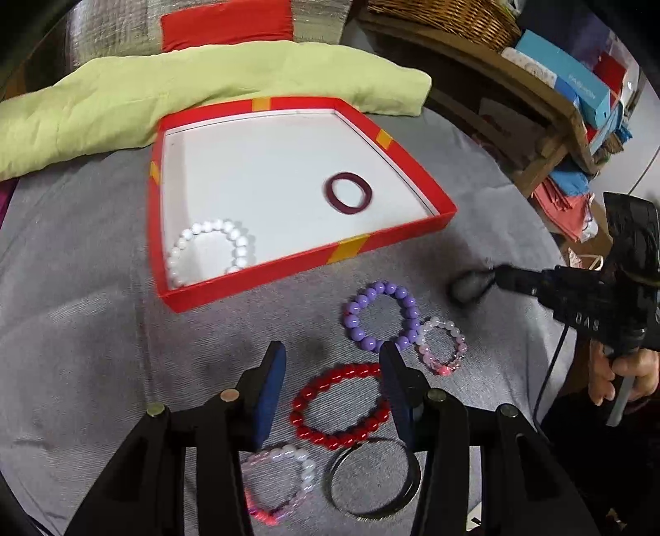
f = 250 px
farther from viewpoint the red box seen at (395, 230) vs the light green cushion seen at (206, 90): the light green cushion
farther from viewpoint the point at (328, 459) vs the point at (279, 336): the point at (279, 336)
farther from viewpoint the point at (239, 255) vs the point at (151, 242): the point at (239, 255)
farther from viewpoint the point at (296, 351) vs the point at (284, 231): the point at (284, 231)
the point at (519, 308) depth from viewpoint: 8.8 inches
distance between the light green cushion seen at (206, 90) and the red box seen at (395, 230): 11.7 inches
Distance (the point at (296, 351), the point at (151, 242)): 5.0 inches
